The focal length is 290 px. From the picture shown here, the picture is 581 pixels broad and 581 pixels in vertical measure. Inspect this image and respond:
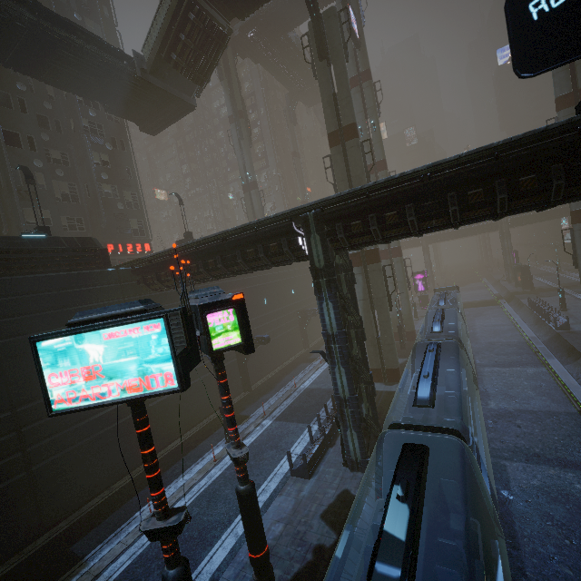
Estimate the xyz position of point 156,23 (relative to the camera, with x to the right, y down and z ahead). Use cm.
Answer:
(-962, -1921, 2088)

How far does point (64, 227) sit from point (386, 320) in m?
28.6

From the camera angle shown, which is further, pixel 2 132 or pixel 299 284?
pixel 299 284

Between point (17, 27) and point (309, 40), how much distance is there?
17953 millimetres

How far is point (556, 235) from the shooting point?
6994cm

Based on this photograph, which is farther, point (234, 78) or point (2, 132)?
point (234, 78)

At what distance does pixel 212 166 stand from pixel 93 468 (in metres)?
58.6

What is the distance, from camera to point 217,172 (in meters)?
64.4

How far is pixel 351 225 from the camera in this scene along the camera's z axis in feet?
37.8

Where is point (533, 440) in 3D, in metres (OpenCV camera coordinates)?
(12.34, 7.64, 14.77)

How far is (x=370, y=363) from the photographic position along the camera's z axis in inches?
885

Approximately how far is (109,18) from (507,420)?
52.3 meters

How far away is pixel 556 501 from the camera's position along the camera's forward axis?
37.1ft

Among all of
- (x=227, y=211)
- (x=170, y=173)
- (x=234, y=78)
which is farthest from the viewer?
(x=170, y=173)

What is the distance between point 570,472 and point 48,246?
27056 millimetres

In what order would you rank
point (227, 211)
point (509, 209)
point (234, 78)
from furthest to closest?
point (227, 211) → point (234, 78) → point (509, 209)

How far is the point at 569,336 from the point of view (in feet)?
79.7

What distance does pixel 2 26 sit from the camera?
16.2 metres

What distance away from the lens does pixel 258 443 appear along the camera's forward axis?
17375 mm

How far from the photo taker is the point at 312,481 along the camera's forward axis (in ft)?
43.9

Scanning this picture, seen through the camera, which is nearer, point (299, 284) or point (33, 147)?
point (33, 147)

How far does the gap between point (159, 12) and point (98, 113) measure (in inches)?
486

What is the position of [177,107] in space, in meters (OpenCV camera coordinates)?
(-9.82, -15.90, 25.25)
